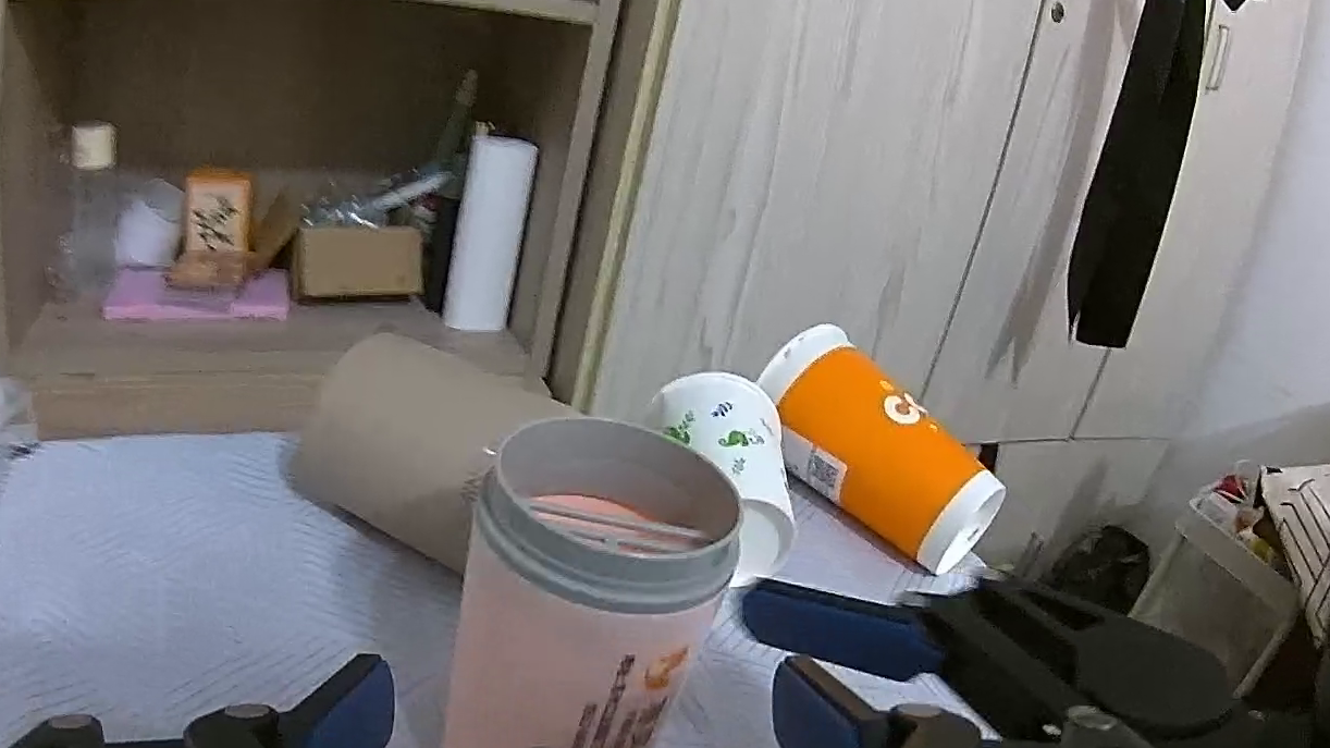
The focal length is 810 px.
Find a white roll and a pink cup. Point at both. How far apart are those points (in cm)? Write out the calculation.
White roll: pixel (501, 163), depth: about 66.9 cm
Pink cup: pixel (579, 635), depth: about 16.9 cm
Difference in the image plane: about 31.2 cm
Depth difference = 66.9 - 16.9 = 50.0 cm
Total distance = sqrt(difference in the image plane^2 + depth difference^2) = sqrt(31.2^2 + 50.0^2) = 58.9 cm
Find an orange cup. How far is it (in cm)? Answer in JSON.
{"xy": [858, 439], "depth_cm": 39.8}
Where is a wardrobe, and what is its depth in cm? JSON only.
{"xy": [870, 148], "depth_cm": 62.8}
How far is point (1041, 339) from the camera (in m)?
0.841
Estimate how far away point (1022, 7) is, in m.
0.584
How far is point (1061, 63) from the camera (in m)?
0.631
